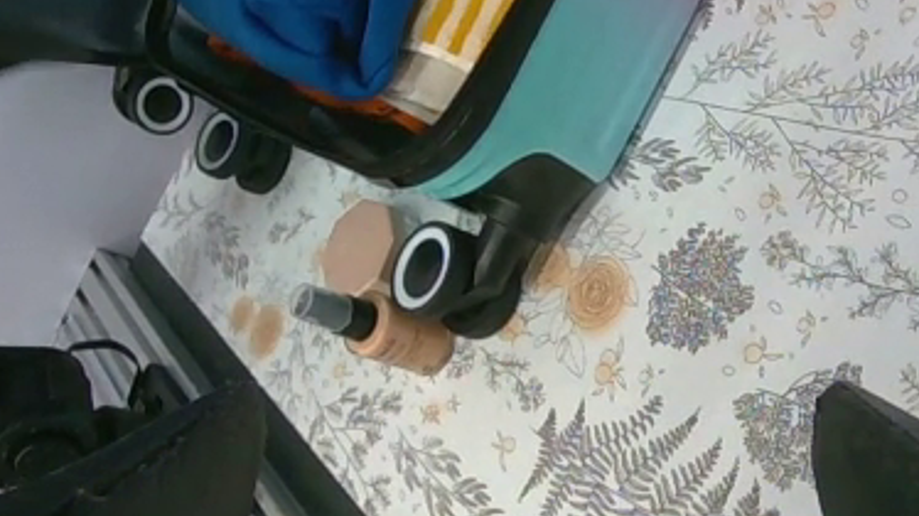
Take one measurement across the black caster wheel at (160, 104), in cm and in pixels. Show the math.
Actual size ≈ 6.2 cm
Edge pixels: (115, 90), (189, 114)
Size in pixels = √((189 − 115)² + (114 − 90)²) = 78 px
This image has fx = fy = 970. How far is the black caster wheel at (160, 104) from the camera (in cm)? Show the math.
Distance = focal length × actual size / size in pixels = 970 × 6.2 / 78 = 77.1 cm
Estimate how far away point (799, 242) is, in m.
0.426
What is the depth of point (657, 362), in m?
0.457
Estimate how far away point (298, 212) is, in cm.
70.0
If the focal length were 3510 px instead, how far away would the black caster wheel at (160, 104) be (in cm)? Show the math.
Distance = focal length × actual size / size in pixels = 3510 × 6.2 / 78 = 279.0 cm
